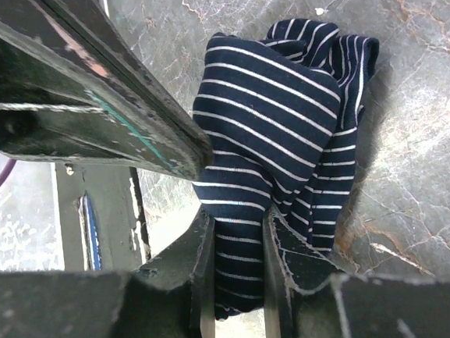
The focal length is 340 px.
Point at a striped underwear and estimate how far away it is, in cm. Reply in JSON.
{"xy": [278, 111], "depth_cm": 12.0}
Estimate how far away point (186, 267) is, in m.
0.08
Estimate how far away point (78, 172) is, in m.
0.29
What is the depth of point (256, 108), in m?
0.12
